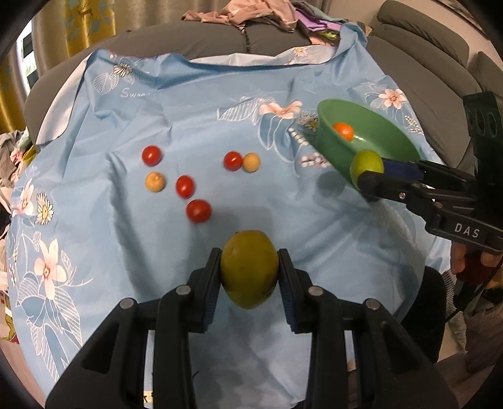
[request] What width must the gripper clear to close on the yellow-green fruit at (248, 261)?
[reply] ~3.1 cm
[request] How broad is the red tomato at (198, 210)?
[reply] ~2.9 cm
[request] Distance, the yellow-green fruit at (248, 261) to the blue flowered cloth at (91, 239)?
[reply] ~22.3 cm
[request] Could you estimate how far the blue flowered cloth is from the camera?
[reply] ~18.1 cm
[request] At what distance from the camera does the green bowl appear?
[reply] ~31.8 cm
